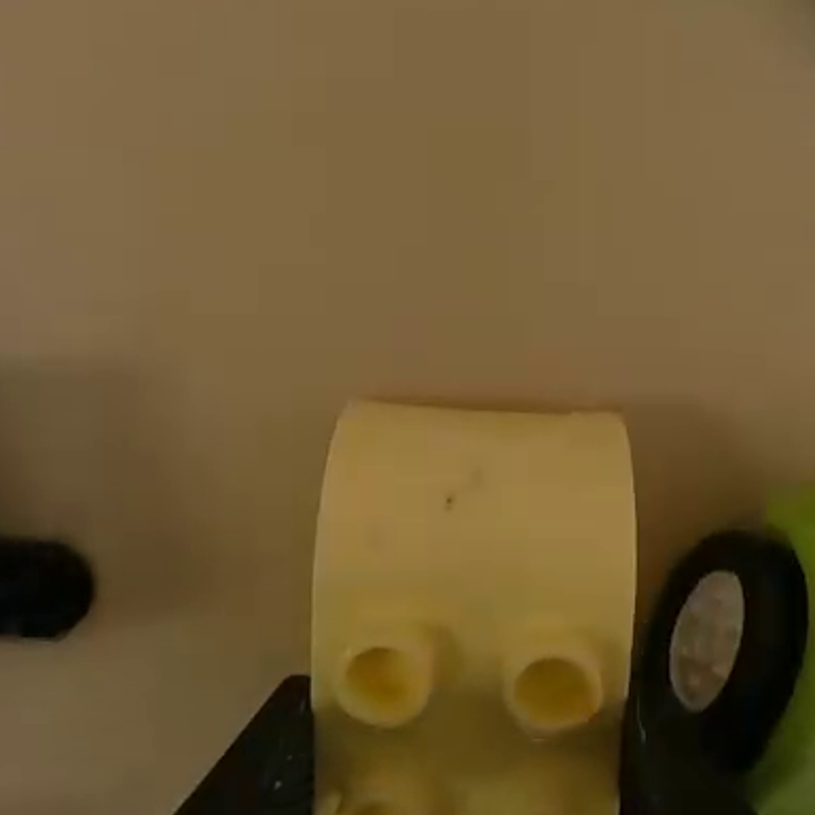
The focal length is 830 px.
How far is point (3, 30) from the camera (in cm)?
9.5
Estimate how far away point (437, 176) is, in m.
0.10
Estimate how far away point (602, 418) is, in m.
0.10
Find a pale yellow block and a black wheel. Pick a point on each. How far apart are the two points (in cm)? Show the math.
Pale yellow block: pixel (475, 513), depth ~ 8.3 cm
Black wheel: pixel (729, 650), depth ~ 8.9 cm
Gap across the image ~ 3.2 cm
Depth gap = 8.9 - 8.3 = 0.6 cm
Distance = sqrt(gap across the image**2 + depth gap**2) = sqrt(3.2**2 + 0.6**2) = 3.3 cm
